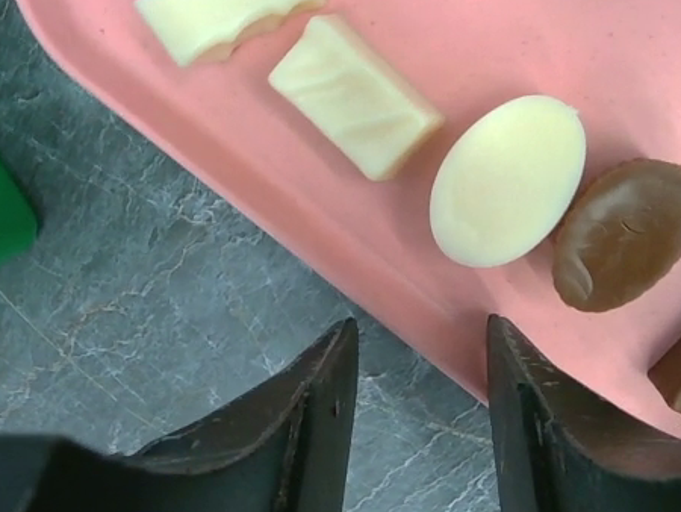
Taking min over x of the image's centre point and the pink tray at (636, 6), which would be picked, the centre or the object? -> the centre
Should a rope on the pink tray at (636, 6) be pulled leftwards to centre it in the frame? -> yes
